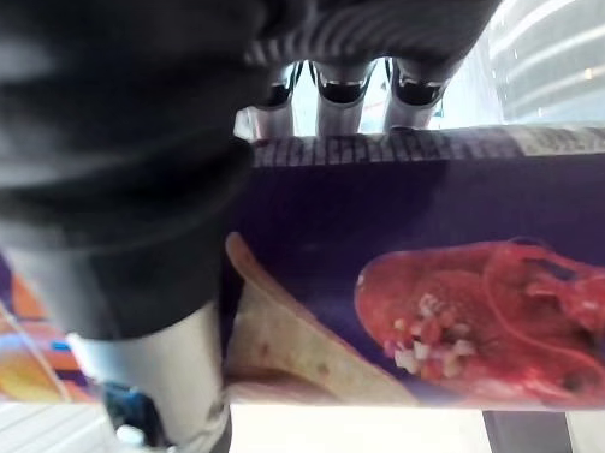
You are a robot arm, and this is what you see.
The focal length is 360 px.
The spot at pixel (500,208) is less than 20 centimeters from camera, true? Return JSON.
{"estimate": true}
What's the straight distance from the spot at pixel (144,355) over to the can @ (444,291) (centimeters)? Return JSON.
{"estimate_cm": 6.2}
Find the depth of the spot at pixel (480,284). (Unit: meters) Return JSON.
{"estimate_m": 0.079}
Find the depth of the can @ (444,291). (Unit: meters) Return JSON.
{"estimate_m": 0.080}
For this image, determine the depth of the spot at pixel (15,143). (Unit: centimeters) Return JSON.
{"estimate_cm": 4.2}
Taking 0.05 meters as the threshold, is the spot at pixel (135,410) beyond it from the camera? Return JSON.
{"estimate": true}
